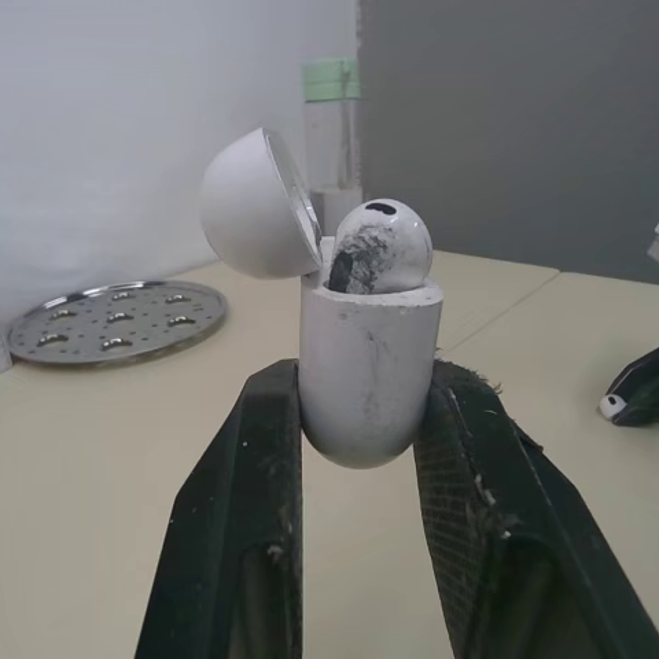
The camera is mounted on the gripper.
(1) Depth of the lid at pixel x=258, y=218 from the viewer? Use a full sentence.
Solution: The distance from the camera to the lid at pixel x=258, y=218 is 74 millimetres.
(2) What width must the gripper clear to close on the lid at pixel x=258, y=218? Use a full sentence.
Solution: To fit around the lid at pixel x=258, y=218, the fingers should spread 16 millimetres.
